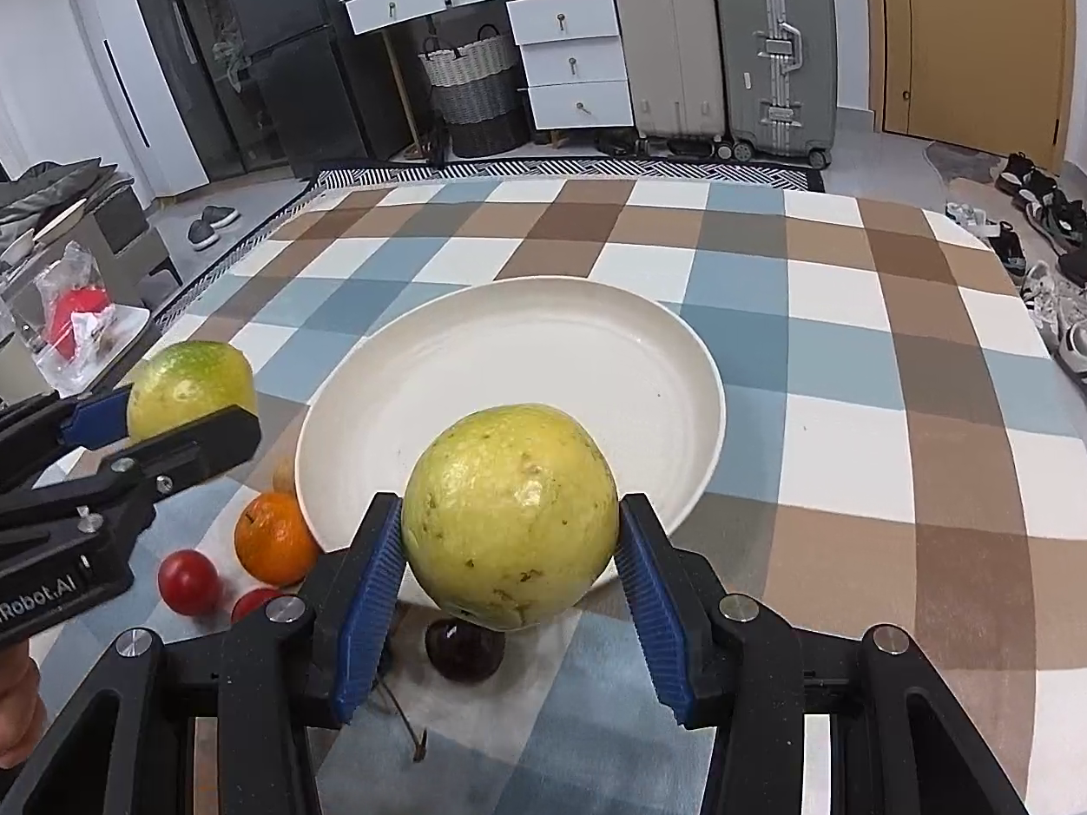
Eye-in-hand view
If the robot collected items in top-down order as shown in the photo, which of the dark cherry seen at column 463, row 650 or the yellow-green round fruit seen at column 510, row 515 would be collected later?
the dark cherry
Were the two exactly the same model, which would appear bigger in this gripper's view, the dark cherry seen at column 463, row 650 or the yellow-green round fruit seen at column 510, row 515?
the yellow-green round fruit
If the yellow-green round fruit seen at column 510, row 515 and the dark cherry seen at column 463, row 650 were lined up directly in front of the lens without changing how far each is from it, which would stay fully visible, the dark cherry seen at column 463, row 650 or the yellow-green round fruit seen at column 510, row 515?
the yellow-green round fruit
